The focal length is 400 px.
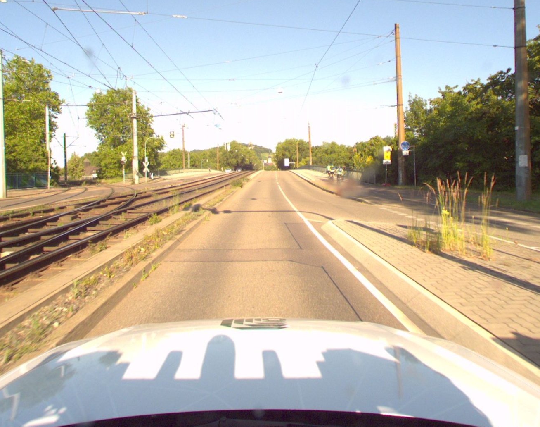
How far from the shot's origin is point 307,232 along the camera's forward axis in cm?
1005

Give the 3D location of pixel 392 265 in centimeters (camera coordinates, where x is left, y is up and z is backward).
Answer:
(-173, -71, -598)

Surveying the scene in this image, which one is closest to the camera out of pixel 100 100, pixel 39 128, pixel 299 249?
pixel 299 249

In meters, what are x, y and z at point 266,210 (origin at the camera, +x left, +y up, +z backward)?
(0.20, 0.15, -15.57)

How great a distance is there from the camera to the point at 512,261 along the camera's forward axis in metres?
6.18

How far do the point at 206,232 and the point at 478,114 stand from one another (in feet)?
61.0

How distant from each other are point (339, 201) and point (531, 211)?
25.4ft

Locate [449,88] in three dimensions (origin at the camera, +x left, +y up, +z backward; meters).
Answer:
(-13.54, 9.47, -30.36)

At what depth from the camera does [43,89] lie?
1667 inches

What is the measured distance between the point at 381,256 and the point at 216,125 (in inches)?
1358

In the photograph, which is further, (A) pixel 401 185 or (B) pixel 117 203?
(A) pixel 401 185

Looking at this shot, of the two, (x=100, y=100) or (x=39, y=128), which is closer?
(x=39, y=128)

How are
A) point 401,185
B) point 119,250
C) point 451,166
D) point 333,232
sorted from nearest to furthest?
point 119,250, point 333,232, point 451,166, point 401,185

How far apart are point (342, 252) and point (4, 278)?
546 cm

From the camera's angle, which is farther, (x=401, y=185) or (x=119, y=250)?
(x=401, y=185)

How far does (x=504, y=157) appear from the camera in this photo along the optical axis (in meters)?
22.1

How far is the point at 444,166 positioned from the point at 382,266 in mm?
22118

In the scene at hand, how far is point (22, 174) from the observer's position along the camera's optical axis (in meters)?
36.2

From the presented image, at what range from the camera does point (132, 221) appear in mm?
12426

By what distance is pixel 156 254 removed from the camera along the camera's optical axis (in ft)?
22.7

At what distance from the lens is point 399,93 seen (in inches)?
1119

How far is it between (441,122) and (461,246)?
67.2ft

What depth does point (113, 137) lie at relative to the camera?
58836mm
